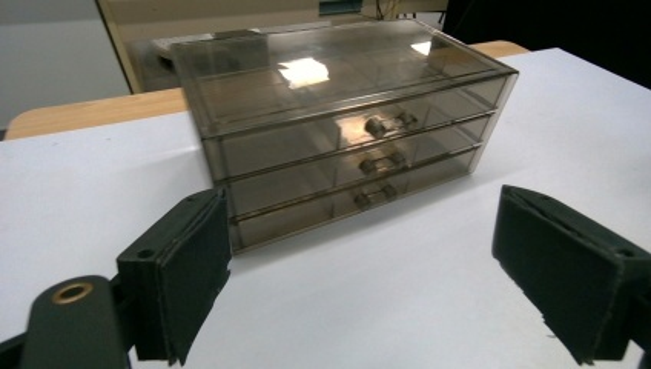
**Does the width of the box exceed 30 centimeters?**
no

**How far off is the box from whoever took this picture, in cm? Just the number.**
20.9

